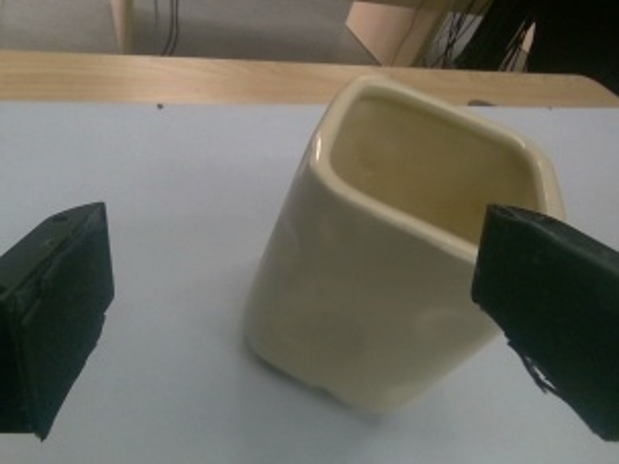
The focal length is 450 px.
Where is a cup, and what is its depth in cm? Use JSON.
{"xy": [366, 321], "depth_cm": 15.1}
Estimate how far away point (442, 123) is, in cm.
17.7
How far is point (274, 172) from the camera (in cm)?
29.4
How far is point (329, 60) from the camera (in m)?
2.008
